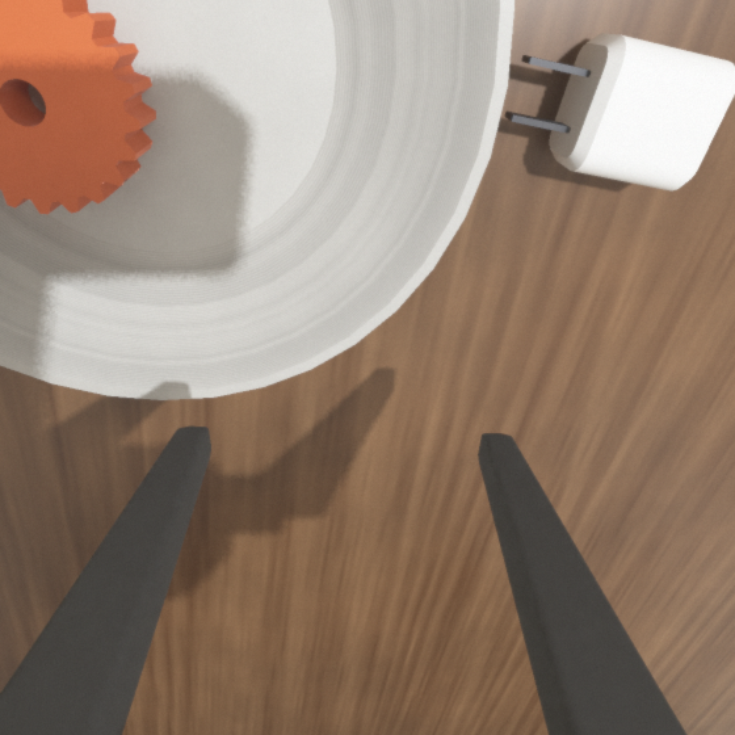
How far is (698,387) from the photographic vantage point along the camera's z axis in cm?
20.5

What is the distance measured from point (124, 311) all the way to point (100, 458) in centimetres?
7.3

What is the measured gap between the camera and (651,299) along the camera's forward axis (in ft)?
0.607

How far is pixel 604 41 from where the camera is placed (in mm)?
132

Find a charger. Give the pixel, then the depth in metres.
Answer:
[637, 110], 0.131 metres

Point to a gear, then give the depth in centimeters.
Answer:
[76,105], 13.0 centimeters

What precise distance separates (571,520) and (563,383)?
0.072 metres

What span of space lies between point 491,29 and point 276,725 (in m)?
0.349

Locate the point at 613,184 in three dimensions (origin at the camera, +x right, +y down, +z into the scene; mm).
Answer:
(71, -53, 164)

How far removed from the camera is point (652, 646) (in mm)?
295

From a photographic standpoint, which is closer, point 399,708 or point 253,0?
point 253,0

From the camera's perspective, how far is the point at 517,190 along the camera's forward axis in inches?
6.45

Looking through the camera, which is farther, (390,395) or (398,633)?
(398,633)

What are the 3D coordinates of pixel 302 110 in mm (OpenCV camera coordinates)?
(-17, -66, 146)

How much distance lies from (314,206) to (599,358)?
0.111 m

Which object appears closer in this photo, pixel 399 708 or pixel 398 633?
pixel 398 633

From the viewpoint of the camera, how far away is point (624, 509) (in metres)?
0.238

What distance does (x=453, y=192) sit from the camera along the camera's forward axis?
14.0cm

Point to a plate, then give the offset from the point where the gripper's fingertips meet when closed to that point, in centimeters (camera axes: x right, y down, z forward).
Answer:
(260, 193), offset (-2.5, -6.5, 2.7)

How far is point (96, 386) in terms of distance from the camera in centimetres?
16.4
